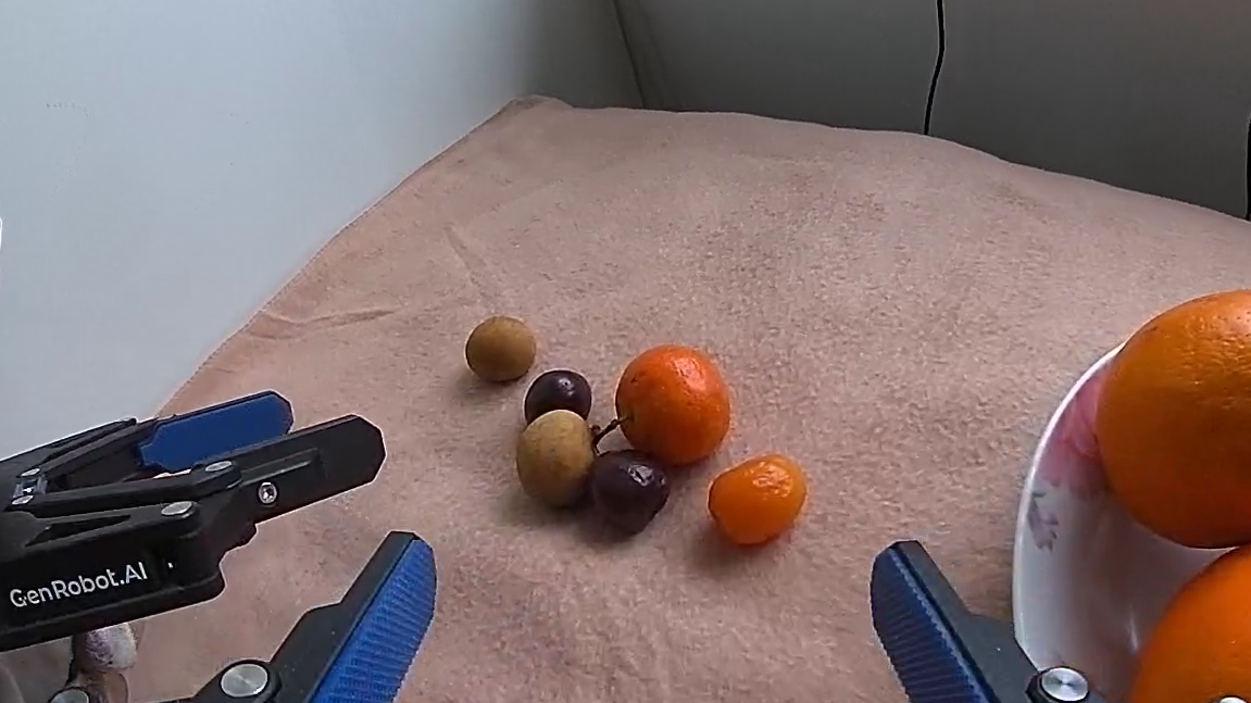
1. If this photo were mirrored by mistake, on which side of the longan would the kumquat appear, right or left? Answer in JSON.
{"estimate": "left"}
2. For a person standing opposite the camera and facing it, which side of the longan is the kumquat on from their point of view, left or right? Answer in JSON.
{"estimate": "left"}
